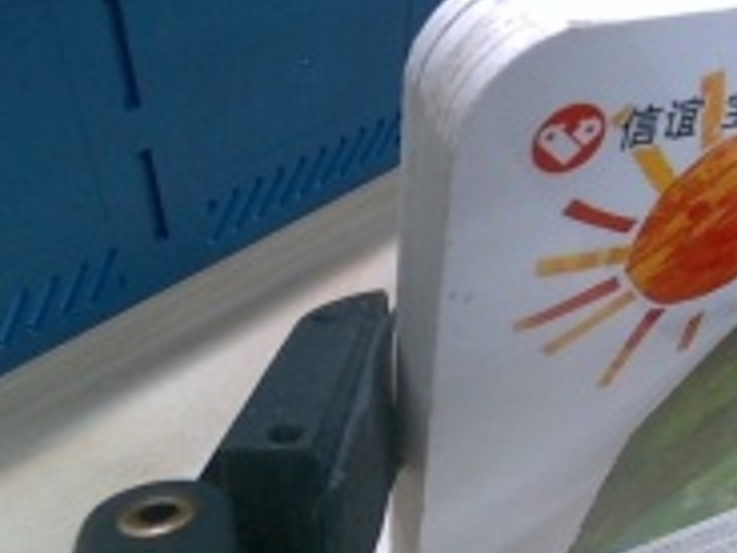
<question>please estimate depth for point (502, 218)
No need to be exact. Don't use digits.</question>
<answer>seventy-six millimetres</answer>
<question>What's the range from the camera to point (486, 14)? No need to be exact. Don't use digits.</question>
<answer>sixty-nine millimetres</answer>
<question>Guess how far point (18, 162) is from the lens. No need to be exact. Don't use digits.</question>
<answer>one hundred sixty-eight millimetres</answer>
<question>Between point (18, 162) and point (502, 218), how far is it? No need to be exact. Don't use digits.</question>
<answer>one hundred twenty millimetres</answer>
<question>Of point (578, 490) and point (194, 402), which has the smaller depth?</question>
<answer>point (578, 490)</answer>
